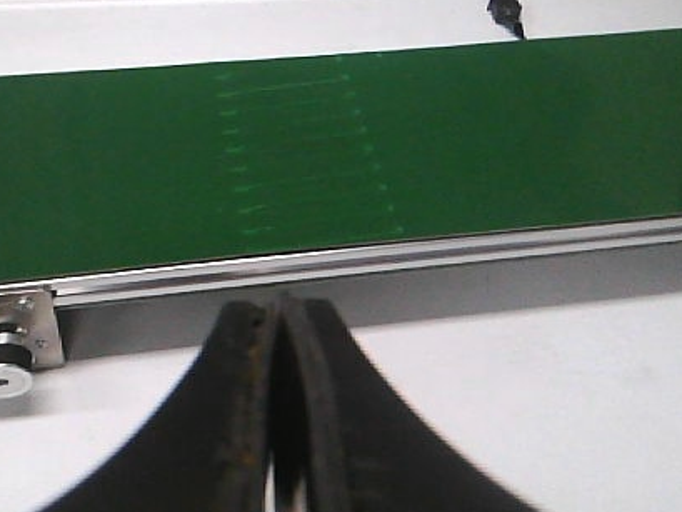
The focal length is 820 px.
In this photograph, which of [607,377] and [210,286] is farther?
[607,377]

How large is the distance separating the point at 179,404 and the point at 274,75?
40.5 centimetres

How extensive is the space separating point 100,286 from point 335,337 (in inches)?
11.61

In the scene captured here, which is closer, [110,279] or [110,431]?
[110,279]

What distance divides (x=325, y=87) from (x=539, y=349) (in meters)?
0.187

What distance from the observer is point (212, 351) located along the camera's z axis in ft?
0.334

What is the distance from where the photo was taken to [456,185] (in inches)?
16.98

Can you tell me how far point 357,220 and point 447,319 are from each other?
90 mm

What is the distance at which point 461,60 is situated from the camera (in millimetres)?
495

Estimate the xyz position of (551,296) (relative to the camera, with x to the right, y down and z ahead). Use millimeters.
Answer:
(118, 22, 482)

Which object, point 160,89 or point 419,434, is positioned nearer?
point 419,434

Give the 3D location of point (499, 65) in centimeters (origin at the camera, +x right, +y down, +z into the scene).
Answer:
(9.6, -11.5, 49.6)

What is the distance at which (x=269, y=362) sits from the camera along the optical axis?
0.103m

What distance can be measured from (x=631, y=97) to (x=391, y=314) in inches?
7.49

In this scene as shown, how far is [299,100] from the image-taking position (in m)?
0.462

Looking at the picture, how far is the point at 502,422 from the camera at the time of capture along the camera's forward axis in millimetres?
430

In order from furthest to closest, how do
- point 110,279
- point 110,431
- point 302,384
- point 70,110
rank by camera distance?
point 70,110
point 110,431
point 110,279
point 302,384

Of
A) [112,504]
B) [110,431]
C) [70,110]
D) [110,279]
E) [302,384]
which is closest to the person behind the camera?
[112,504]

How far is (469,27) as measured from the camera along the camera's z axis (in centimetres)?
63.3

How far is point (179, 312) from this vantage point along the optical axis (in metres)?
0.451

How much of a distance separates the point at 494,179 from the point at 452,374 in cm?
10.5

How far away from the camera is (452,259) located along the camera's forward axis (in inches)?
16.53

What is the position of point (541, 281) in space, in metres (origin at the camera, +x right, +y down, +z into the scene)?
(0.114, 0.013, 0.487)
